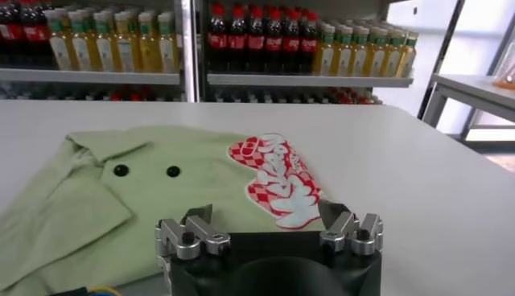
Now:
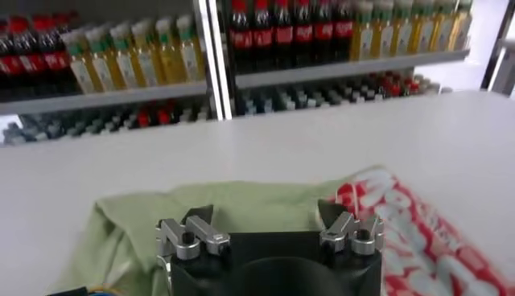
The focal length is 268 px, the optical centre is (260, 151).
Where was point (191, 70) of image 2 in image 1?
[167, 61]
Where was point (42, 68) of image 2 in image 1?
[19, 38]
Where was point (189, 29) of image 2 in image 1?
[169, 24]
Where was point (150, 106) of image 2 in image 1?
[124, 90]
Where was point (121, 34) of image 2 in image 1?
[103, 18]
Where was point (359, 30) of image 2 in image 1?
[321, 48]
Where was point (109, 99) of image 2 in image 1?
[84, 77]
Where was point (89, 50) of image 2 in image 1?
[70, 28]
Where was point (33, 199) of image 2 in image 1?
[7, 139]
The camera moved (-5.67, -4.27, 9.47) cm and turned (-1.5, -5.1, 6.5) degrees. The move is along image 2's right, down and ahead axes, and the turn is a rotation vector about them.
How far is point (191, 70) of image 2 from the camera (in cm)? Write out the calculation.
Same point in image 1: (167, 61)
Lens distortion: small
Corrected for the turn = (167, 61) rotated by (1.5, 5.1, -6.5) degrees = (183, 65)
Shift in x = 183 - 191 = -8 px, too small to triangulate
Depth ≈ 90.3 cm
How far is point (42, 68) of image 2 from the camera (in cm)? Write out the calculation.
Same point in image 1: (19, 38)
Lens distortion: small
Corrected for the turn = (19, 38) rotated by (1.5, 5.1, -6.5) degrees = (46, 63)
Shift in y = 63 - 68 = -5 px, too small to triangulate
Depth ≈ 85.3 cm
